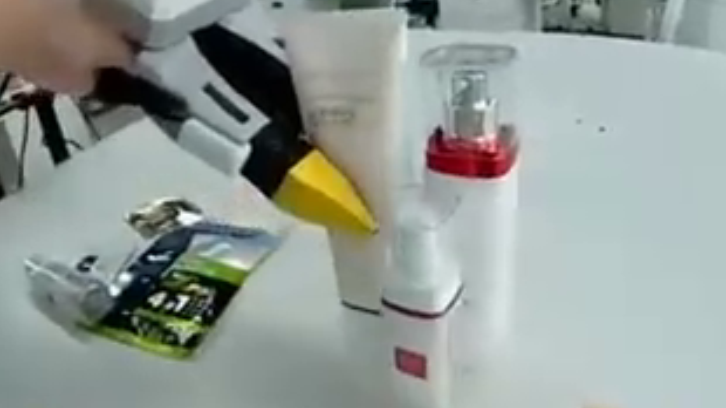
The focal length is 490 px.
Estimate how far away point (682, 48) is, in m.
0.811
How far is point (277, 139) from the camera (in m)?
0.216
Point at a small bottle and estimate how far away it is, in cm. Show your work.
Location: (425, 287)
Opposite edges: (383, 306), (452, 314)
Size in the image = √((452 − 383)² + (314 − 306)²) = 69 px
Physical size ≈ 2.8 cm
Depth = focal length × physical size ÷ size in the image = 490 × 2.8 ÷ 69 = 19.9 cm
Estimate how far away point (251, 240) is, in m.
0.414
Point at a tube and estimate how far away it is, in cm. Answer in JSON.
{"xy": [347, 55], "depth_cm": 20.7}
